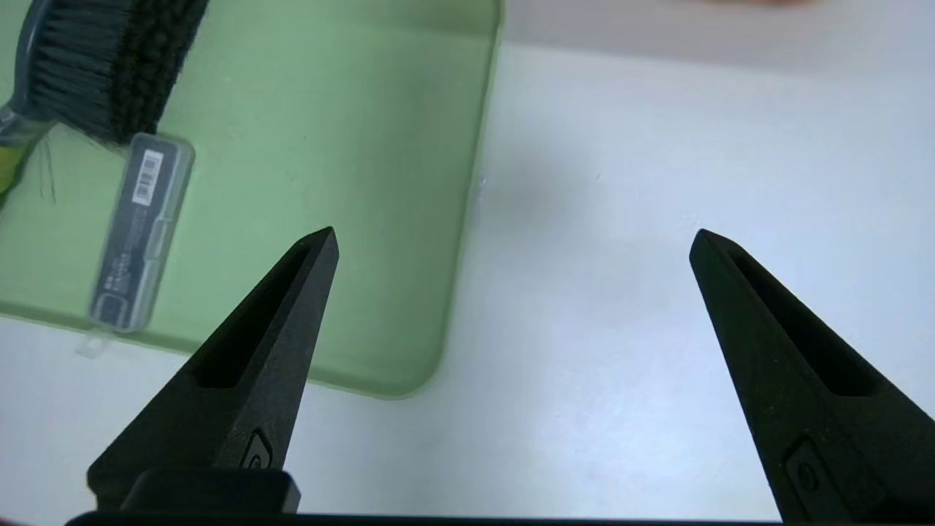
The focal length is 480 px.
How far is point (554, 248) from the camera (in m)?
0.284
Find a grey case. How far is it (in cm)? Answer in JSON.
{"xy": [138, 234], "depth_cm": 29.8}
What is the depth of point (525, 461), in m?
0.282
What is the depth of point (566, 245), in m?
0.283
